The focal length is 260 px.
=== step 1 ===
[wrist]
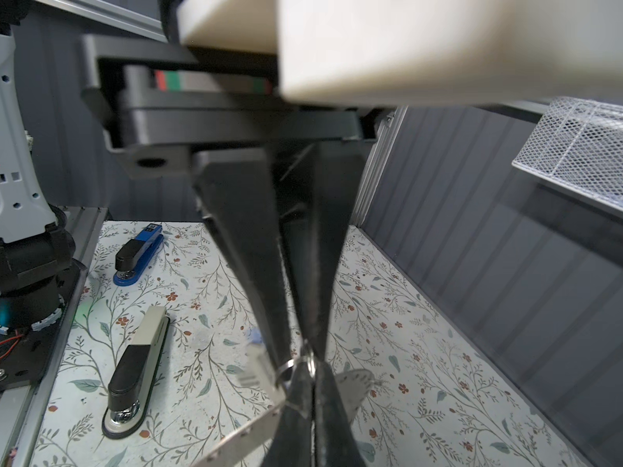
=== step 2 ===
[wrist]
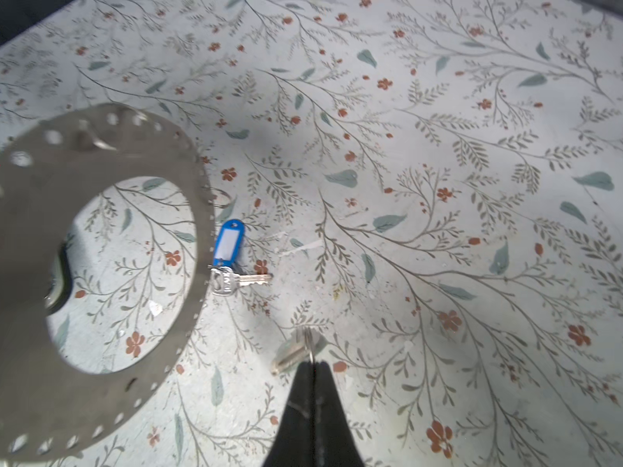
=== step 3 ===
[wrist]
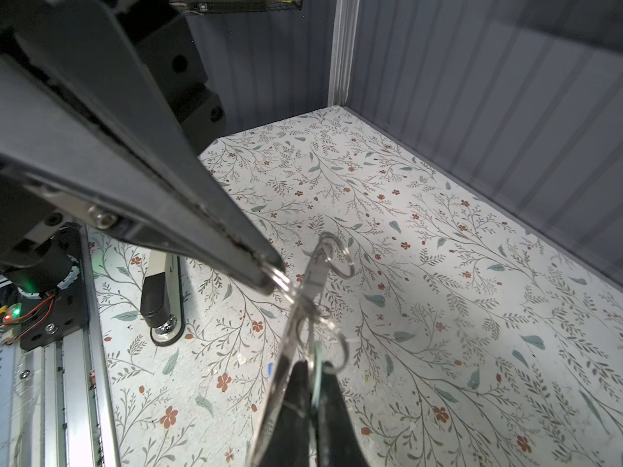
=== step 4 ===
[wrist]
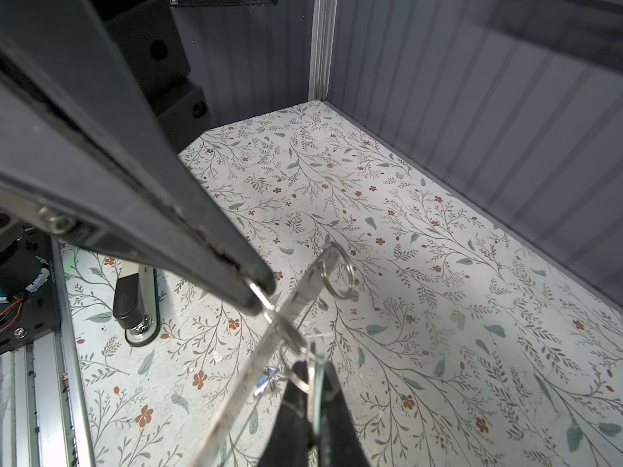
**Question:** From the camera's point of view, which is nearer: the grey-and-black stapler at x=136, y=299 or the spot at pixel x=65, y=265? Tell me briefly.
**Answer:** The grey-and-black stapler at x=136, y=299 is closest.

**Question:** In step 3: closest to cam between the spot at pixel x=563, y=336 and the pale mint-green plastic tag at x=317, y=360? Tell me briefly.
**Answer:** The pale mint-green plastic tag at x=317, y=360, I think.

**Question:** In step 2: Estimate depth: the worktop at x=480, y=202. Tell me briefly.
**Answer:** 9 inches.

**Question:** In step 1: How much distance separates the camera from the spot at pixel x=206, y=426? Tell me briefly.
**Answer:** Around 13 inches.

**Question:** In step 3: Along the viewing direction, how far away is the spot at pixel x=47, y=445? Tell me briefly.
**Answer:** 11 inches from the camera.

